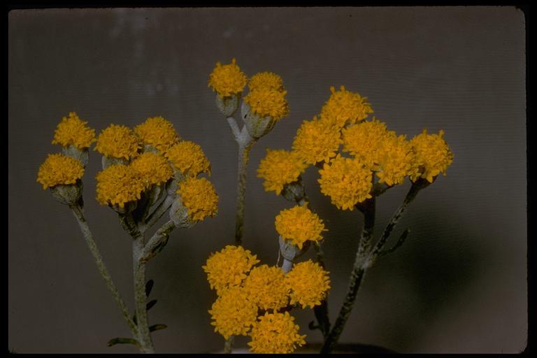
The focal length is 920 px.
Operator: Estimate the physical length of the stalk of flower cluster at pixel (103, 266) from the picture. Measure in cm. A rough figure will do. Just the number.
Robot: 2
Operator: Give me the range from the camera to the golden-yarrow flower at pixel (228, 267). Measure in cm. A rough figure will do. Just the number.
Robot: 13
